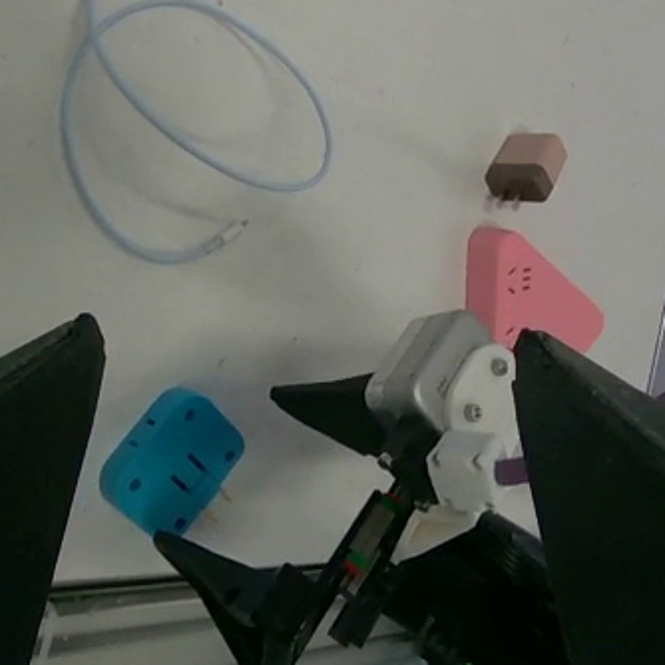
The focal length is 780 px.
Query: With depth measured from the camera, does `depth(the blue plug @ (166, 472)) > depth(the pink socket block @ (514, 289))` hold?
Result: No
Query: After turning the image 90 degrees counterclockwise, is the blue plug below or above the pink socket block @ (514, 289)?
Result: Below
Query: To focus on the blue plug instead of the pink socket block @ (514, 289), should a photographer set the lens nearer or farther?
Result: Nearer
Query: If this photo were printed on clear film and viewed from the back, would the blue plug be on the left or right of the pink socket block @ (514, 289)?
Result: Right
